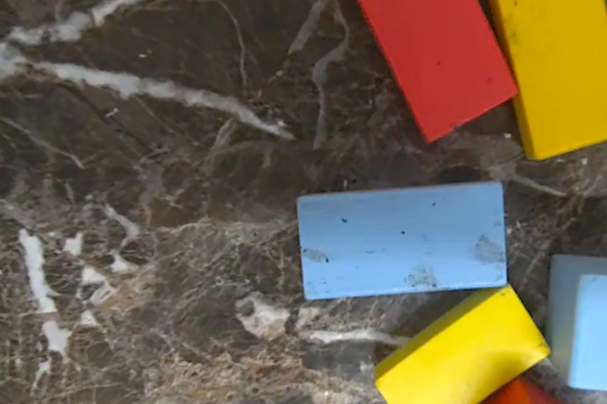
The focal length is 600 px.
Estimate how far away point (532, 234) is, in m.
0.189
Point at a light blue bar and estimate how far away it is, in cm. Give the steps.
Position in the image: (384, 242)
Opposite edges: (300, 247), (504, 234)
Span in the image = sqrt((504 - 300)^2 + (247 - 234)^2) = 204 px
Physical span ≈ 5.9 cm
Distance = focal length * physical span / span in the image = 600 * 5.9 / 204 = 17.4 cm
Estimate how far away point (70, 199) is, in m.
0.190
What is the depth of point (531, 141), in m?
0.173
